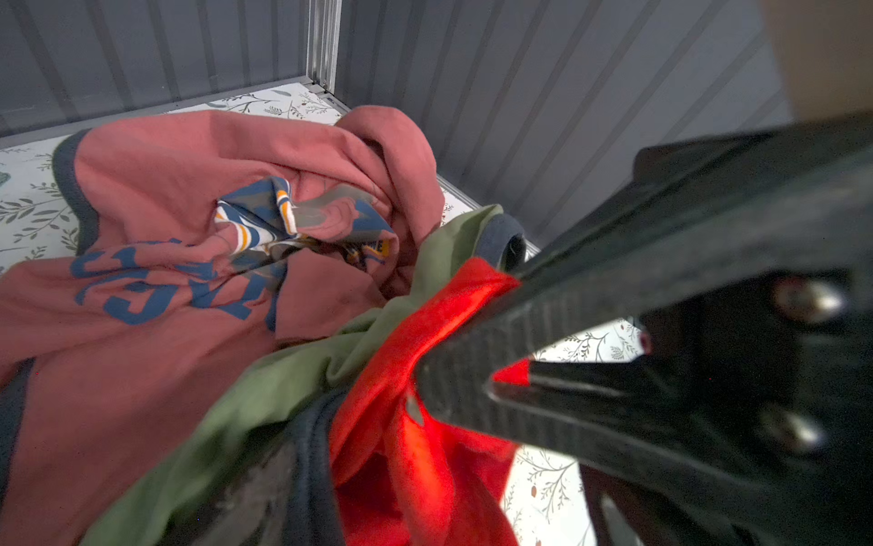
### Pulling the olive green garment located at (304, 370) to centre it in the picture: is the leading edge its right or left side?
right

### For a person standing where the camera is and facing the same way, which hand, right or left, is nearer to the cloth located at (143, 323)?
left

